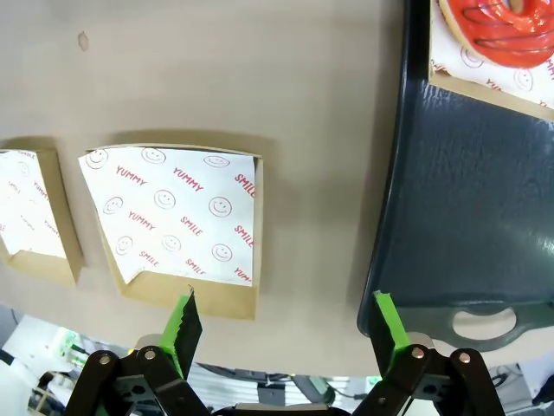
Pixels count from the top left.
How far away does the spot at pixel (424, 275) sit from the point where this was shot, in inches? 9.7 inches
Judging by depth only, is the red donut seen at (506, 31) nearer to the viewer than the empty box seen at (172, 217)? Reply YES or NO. YES
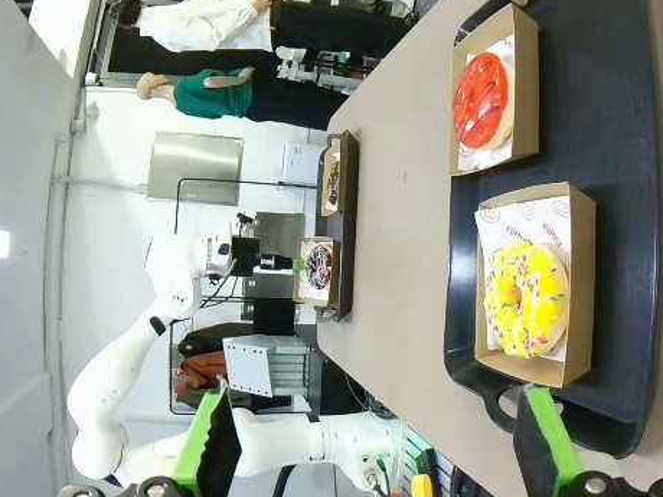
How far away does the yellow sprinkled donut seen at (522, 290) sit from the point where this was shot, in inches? 15.2 inches
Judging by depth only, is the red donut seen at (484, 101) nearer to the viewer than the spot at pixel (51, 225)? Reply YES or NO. YES
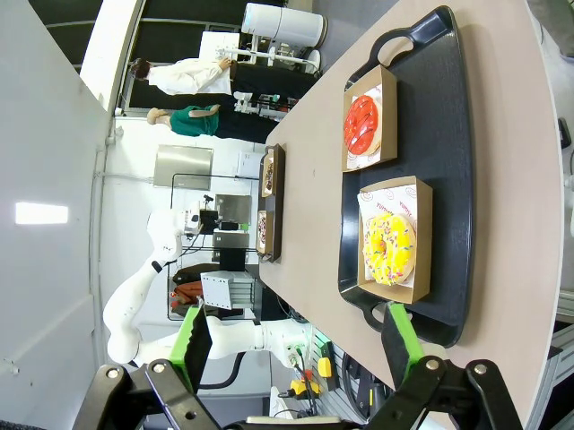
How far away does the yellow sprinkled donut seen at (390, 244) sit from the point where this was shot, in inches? 15.2 inches
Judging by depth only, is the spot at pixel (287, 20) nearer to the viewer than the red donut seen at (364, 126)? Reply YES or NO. NO
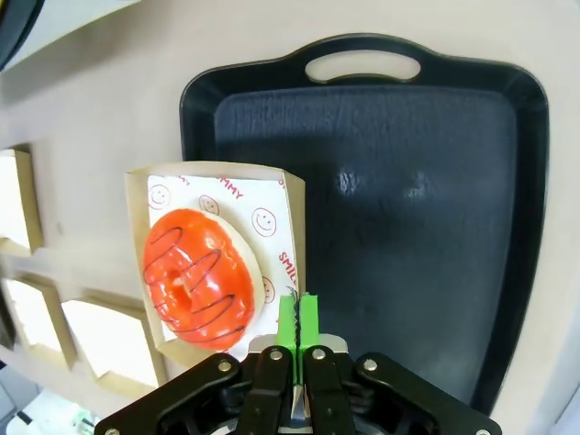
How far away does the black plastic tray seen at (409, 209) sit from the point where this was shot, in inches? 9.9 inches
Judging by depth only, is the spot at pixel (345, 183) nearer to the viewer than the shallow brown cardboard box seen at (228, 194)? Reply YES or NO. NO
